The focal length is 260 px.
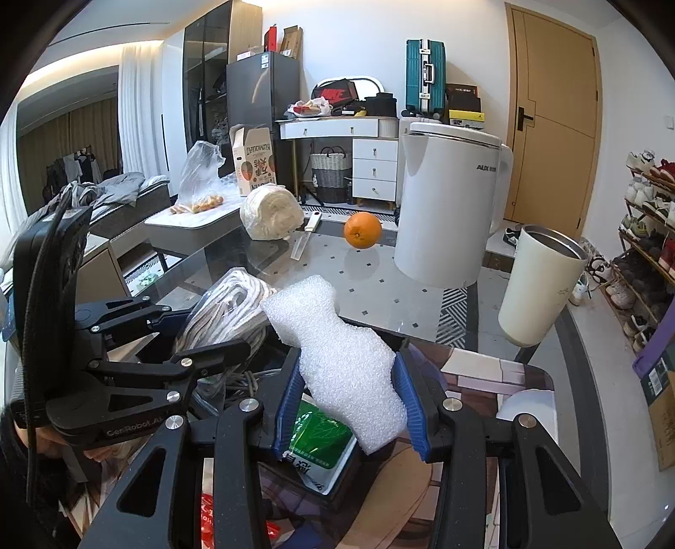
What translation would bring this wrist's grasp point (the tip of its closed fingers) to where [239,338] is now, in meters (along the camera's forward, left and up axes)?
(0.031, 0.075, 0.006)

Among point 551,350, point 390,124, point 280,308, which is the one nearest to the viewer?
point 280,308

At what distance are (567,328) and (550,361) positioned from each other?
95mm

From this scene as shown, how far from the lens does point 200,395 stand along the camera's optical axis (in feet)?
0.504

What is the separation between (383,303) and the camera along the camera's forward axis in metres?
0.329

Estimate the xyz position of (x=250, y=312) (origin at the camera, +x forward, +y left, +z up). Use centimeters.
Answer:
(16.4, 6.6, -1.3)

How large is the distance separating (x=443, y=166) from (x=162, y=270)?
5.209 feet

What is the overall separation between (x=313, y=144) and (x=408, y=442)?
2.509 meters

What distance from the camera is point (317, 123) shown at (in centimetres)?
168.1

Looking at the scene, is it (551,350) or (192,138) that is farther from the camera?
(192,138)

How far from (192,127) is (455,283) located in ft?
10.201

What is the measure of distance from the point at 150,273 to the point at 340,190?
5.130 ft

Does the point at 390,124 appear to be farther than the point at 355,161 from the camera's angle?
No

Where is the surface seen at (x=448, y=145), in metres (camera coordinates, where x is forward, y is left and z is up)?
(0.253, -0.115, 0.172)

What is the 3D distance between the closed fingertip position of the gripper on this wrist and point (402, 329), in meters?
0.170

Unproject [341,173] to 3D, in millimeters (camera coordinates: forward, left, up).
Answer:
(1933, 65, 952)

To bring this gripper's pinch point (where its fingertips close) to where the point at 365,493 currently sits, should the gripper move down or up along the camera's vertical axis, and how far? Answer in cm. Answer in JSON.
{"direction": "down", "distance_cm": 10.7}

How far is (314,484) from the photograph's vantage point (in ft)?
0.460

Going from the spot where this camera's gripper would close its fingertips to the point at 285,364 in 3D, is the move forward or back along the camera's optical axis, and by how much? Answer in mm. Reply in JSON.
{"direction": "back", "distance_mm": 24}

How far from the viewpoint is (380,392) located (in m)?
0.098

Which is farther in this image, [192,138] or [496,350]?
[192,138]

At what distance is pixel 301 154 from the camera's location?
2149 millimetres

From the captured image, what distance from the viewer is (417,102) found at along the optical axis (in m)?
1.385

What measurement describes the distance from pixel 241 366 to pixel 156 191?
1929mm

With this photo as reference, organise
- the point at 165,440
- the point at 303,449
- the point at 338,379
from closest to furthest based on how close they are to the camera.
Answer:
the point at 165,440 → the point at 338,379 → the point at 303,449

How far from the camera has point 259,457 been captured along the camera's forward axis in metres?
0.065

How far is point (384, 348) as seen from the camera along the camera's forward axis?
0.111 m
